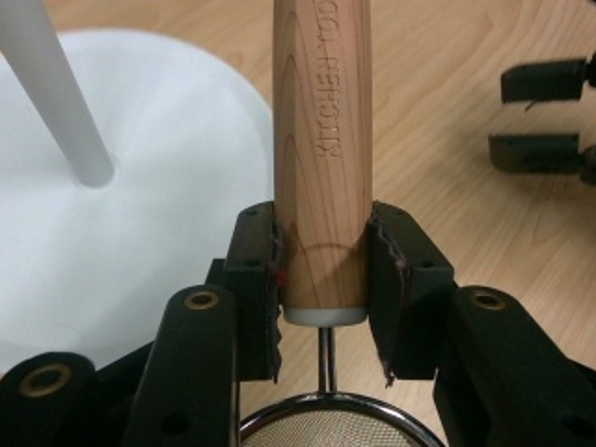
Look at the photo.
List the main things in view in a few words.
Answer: Wooden-handled mesh strainer, black grippers, white round base with pole, wood-grain surface
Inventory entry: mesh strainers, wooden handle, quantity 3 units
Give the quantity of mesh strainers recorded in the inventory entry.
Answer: The inventory entry records 3 units.
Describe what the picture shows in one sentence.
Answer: A black gripper holds the wooden handle of a metal mesh strainer above a wood-grain surface, with a white round base and pole on the left and another gripper's fingers on the right.
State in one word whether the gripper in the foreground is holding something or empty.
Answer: Holding
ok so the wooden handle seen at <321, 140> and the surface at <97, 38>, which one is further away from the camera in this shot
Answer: the surface at <97, 38>
